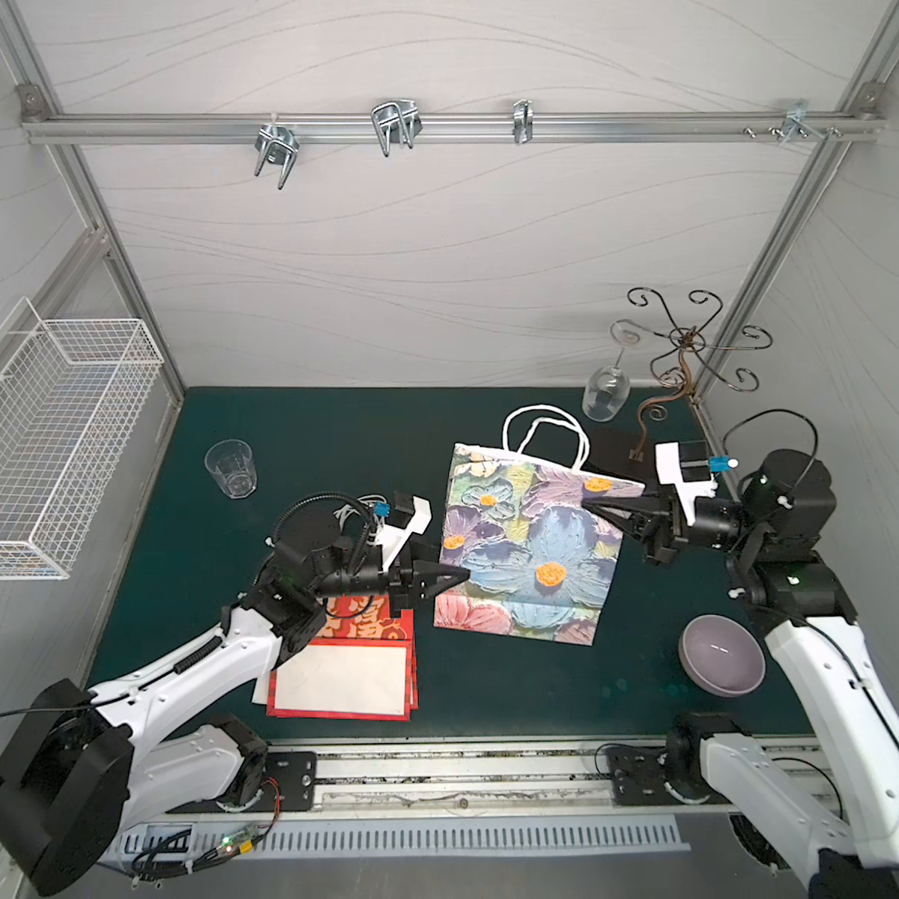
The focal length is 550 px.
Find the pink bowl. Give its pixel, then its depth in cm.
(718, 655), 84.6 cm
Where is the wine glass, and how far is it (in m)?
(607, 389), 0.954 m
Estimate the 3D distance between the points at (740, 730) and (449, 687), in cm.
38.4
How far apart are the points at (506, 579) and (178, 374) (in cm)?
89.8
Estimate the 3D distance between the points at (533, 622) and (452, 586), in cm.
12.4
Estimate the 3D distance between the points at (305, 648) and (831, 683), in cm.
50.4
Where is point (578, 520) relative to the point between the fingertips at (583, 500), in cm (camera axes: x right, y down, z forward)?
-0.1, 2.5, 1.6
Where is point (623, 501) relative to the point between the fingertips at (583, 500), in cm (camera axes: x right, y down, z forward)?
3.5, -0.1, -2.8
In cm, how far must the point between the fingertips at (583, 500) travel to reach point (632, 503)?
5.5
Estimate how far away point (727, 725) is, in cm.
68.0
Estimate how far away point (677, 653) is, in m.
0.828
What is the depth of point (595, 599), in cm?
68.1
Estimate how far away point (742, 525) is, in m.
0.567
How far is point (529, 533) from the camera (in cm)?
64.6
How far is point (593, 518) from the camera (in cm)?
63.2
